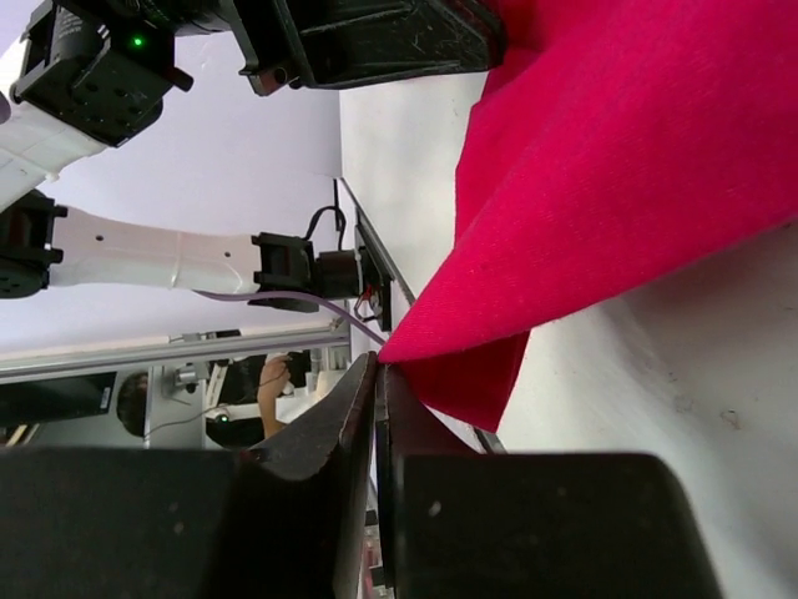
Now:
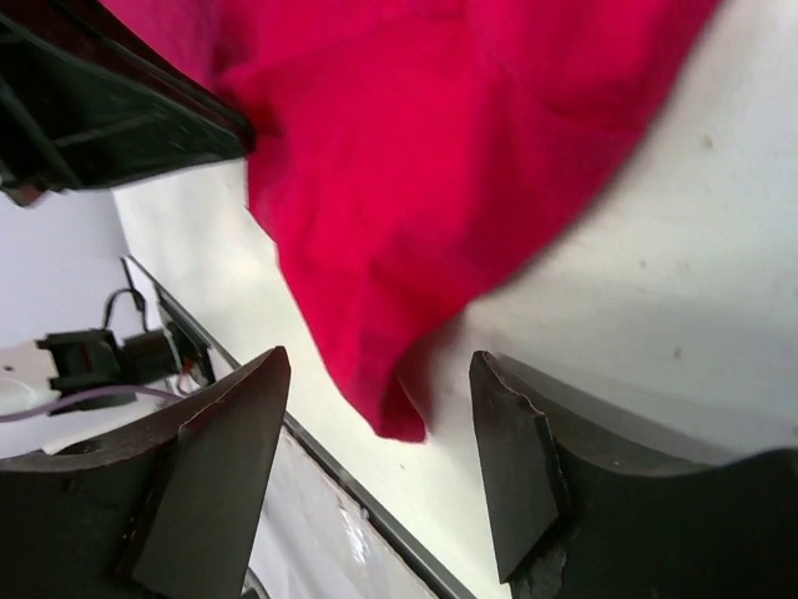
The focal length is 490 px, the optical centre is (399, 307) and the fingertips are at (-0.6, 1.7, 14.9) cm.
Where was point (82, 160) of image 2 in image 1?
[322, 55]
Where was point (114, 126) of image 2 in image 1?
[360, 19]
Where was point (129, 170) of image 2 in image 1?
[363, 72]
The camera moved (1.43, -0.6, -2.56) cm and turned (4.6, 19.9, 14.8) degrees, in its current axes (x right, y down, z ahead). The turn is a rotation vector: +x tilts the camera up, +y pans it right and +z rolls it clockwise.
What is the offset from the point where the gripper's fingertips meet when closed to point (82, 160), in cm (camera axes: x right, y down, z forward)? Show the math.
Same point in image 1: (322, 55)
Lens distortion: small
With the camera's turn undone = (322, 55) rotated by (-4.6, -19.9, -14.8) degrees = (70, 124)
Shift in y = 124 - 160 = -36 px
Pixels from centre = 124 - 307 = -183 px
Depth = (focal length * move down - pixels from centre * move ahead) / shift = (490 * (-0.6) - (-183) * (-2.56)) / (-36) = (-294 - 468.48) / (-36) = -762.48 / (-36) = 21.2 cm
Right of the camera ~ -13.9 cm
Down from the camera ~ -6.4 cm
From the fingertips = (right, down, depth) - fingertips = (-13.9, -6.4, 21.2) - (-0.6, 1.7, 14.9) = (-13.3, -8.1, 6.3) cm
If I closed now, would that point be between the fingertips? no
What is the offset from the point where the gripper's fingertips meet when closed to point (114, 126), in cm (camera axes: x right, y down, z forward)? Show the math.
Same point in image 1: (360, 19)
Lens distortion: small
With the camera's turn undone = (360, 19) rotated by (-4.6, -19.9, -14.8) degrees = (107, 82)
Shift in y = 82 - 126 = -44 px
Pixels from centre = 82 - 307 = -225 px
Depth = (focal length * move down - pixels from centre * move ahead) / shift = (490 * (-0.6) - (-225) * (-2.56)) / (-44) = (-294 - 576) / (-44) = -870 / (-44) = 19.8 cm
Right of the camera ~ -11.7 cm
Down from the camera ~ -7.4 cm
From the fingertips = (right, down, depth) - fingertips = (-11.7, -7.4, 19.8) - (-0.6, 1.7, 14.9) = (-11.1, -9.1, 4.9) cm
If I closed now, would that point be between the fingertips? no
